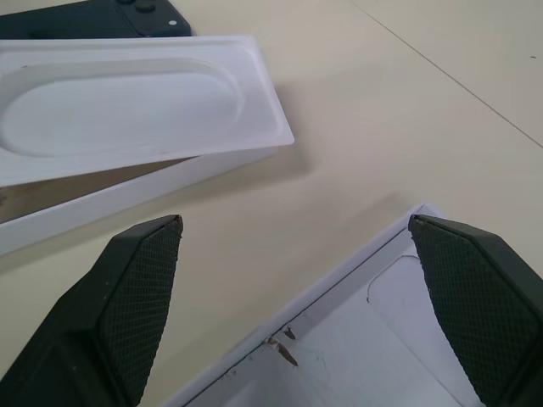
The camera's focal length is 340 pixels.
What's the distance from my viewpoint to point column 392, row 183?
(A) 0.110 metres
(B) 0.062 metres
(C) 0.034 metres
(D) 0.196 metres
D
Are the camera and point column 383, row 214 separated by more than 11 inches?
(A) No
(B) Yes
A
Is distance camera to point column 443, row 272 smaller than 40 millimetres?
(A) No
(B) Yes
A
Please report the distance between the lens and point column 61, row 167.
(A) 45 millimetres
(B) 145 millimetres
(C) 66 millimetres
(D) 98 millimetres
B
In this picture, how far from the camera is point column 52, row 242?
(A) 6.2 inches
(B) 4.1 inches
A
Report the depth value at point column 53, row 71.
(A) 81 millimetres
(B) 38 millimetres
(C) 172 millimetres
C
